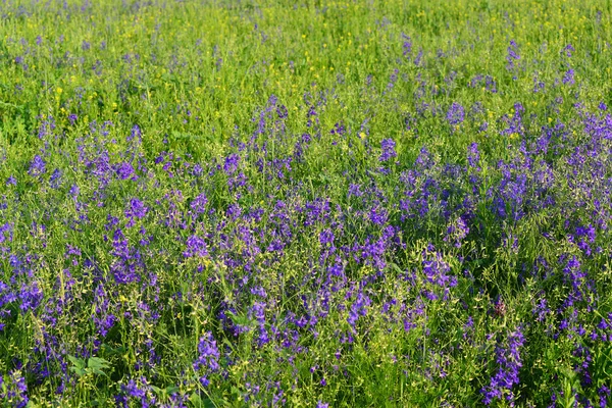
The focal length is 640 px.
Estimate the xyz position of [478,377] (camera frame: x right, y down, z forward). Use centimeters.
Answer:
(71, 71, 265)

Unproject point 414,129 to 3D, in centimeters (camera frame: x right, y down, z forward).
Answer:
(86, -59, 509)

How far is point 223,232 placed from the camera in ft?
10.7

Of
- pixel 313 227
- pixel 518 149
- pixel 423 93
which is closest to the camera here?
pixel 313 227

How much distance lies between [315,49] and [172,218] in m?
4.63

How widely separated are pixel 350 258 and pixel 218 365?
0.98 m

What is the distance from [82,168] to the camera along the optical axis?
4168 mm

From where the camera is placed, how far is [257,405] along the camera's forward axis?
2.13m

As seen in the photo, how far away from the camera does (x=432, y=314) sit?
2689mm

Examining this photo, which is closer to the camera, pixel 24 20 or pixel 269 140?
pixel 269 140

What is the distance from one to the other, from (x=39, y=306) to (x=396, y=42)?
5.61m

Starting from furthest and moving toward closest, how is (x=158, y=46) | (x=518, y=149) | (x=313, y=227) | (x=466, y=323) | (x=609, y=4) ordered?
1. (x=609, y=4)
2. (x=158, y=46)
3. (x=518, y=149)
4. (x=313, y=227)
5. (x=466, y=323)

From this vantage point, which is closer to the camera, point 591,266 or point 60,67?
point 591,266

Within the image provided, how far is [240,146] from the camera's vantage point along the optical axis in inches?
172

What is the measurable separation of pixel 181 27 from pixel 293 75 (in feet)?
8.45

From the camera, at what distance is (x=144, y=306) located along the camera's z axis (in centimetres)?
252

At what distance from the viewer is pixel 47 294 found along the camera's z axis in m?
2.71

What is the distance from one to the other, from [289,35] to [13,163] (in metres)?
4.25

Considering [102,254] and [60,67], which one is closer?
[102,254]

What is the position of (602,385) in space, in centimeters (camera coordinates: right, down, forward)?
(111, 68, 242)

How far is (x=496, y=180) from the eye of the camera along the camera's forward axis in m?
3.85

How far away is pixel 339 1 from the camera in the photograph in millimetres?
9820

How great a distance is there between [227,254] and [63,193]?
1.48 metres
